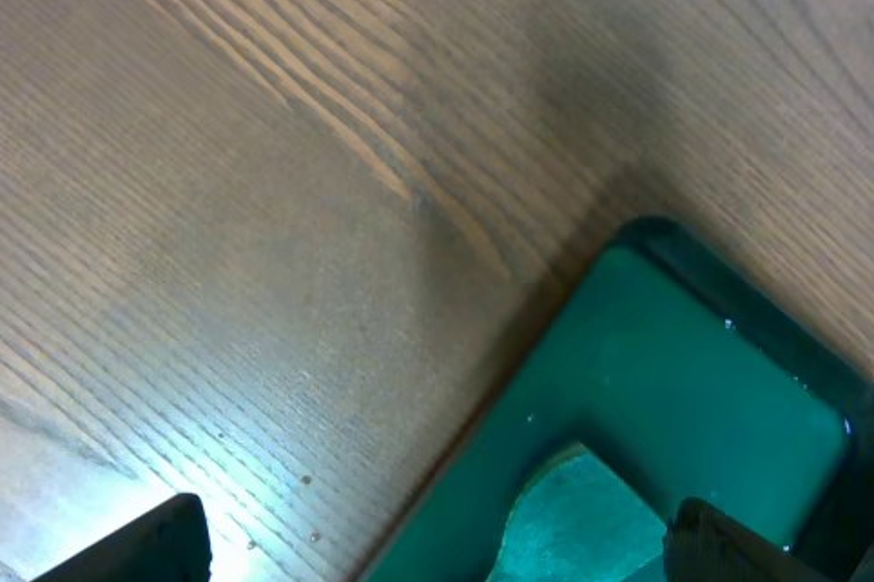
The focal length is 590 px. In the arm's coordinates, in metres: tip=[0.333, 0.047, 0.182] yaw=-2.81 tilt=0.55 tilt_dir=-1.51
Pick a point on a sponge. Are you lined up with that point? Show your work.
Sponge: at (570, 548)
Where the gripper would land: (374, 416)
Offset right in the picture ≈ 0.087 m
Offset up in the picture ≈ -0.057 m
Picture right, in the arm's axes = (cos(yaw), sin(yaw)) = (cos(-2.81), sin(-2.81)) = (-0.946, -0.326)
Picture up, in the arm's axes = (-sin(yaw), cos(yaw)) = (0.326, -0.946)
Move = offset right · picture right + offset up · picture up = 0.087 · (-0.946, -0.326) + (-0.057) · (0.326, -0.946) = (-0.101, 0.026) m
New position = tip + move = (0.333, 0.047) + (-0.101, 0.026) = (0.232, 0.073) m
Distance to move = √((-0.101)² + 0.026²) = 0.104 m
Lined up (within 0.02 m)? 0.104 ≥ 0.02, so no
